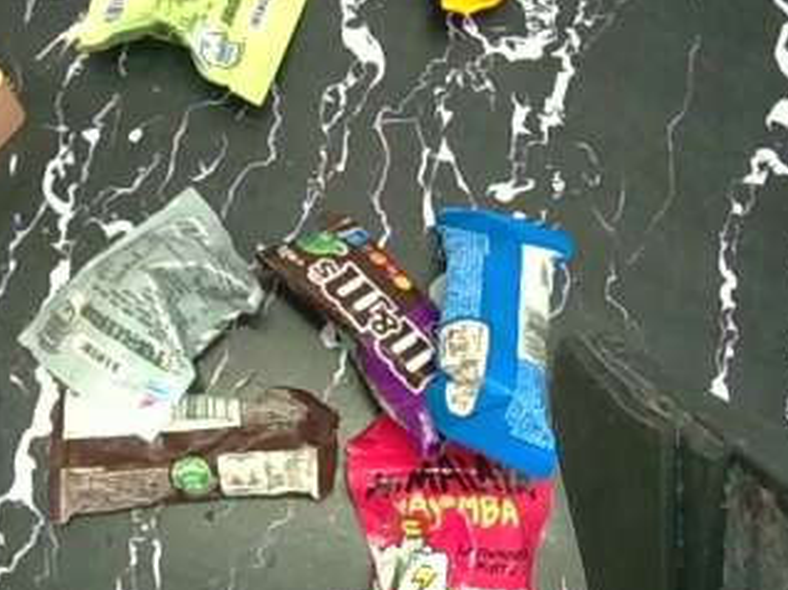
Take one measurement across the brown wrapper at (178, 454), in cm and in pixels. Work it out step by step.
Physical size ≈ 12.0 cm
Edge pixels: (53, 460), (335, 447)
Size in pixels = √((335 - 53)² + (460 - 447)²) = 282 px
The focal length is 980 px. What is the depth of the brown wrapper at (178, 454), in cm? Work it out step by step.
Depth = focal length · physical size / size in pixels = 980 · 12.0 / 282 = 41.7 cm
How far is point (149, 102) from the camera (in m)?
0.48
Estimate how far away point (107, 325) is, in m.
0.42
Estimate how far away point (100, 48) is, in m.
0.47
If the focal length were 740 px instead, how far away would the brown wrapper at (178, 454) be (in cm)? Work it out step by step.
Depth = focal length · physical size / size in pixels = 740 · 12.0 / 282 = 31.5 cm
